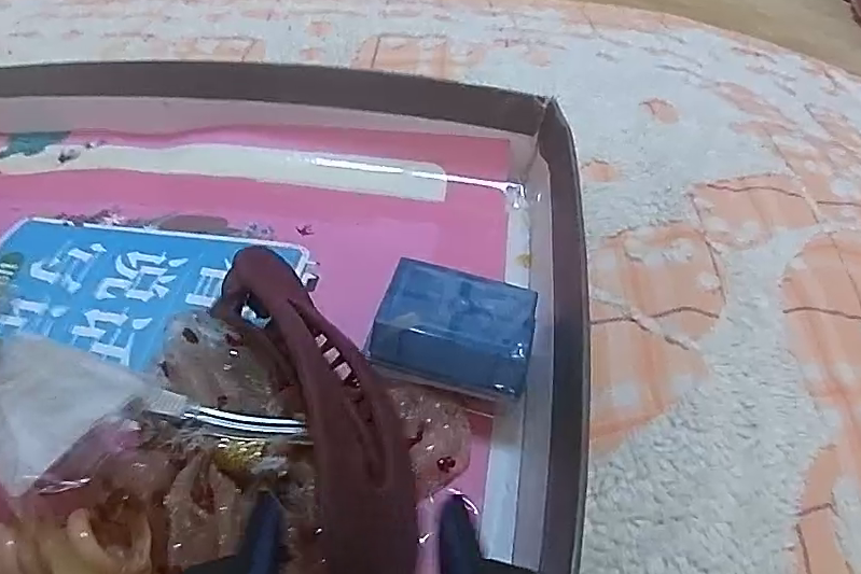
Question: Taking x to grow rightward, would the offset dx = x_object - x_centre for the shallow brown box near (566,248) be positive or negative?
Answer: positive

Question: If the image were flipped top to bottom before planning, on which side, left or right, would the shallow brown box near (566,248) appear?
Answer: right

